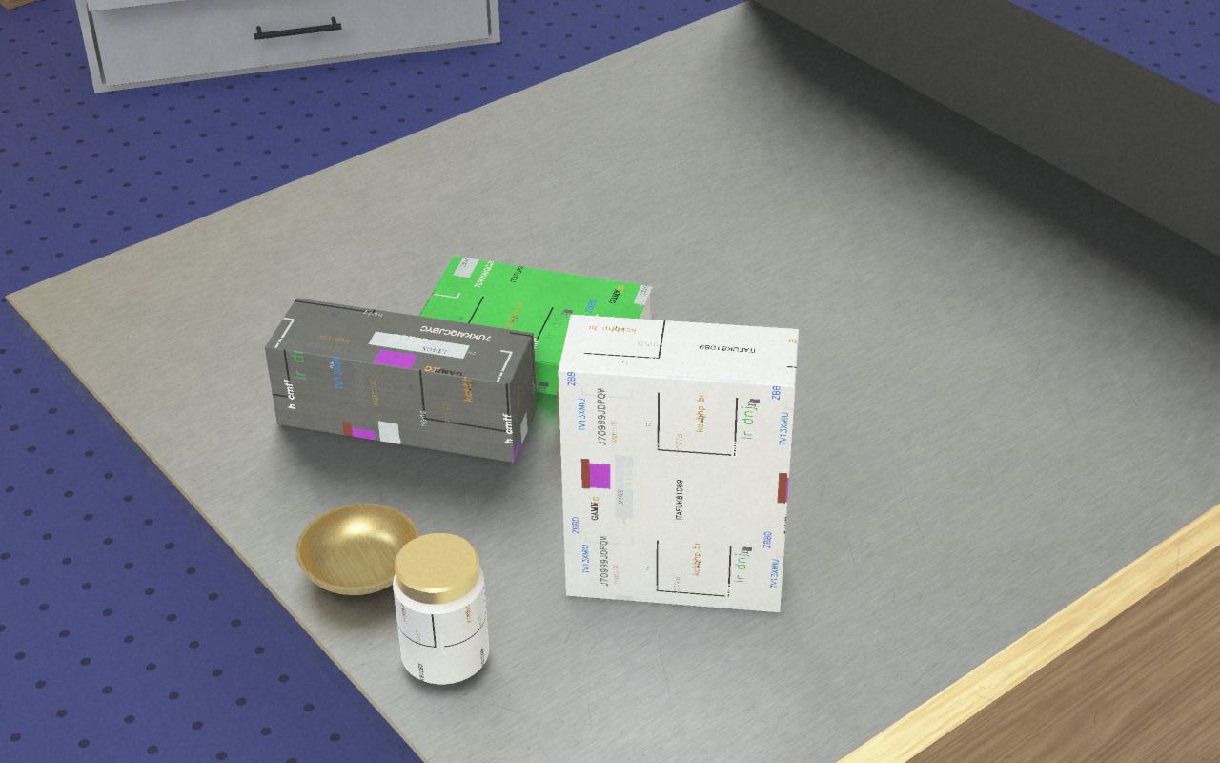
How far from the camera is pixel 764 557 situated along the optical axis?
1316 millimetres

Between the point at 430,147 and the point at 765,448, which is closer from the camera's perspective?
the point at 765,448

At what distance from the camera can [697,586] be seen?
4.403ft

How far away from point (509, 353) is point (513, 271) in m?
0.184

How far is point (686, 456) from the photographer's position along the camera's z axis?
126.5 cm

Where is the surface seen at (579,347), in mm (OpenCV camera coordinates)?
(-21, -23, 1249)

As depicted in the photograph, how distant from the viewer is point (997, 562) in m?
1.388

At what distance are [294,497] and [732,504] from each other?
14.56 inches

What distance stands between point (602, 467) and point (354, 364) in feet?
0.895

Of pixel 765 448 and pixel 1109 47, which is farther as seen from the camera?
pixel 1109 47

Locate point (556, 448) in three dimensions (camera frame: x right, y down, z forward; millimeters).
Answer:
(-43, 54, 1493)

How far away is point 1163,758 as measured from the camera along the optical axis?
3.594ft

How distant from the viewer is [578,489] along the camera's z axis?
1.296 metres

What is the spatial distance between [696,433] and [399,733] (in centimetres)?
28.8

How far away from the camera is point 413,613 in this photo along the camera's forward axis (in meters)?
1.254

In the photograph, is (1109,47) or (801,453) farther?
(1109,47)

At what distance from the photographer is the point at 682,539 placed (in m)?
1.314
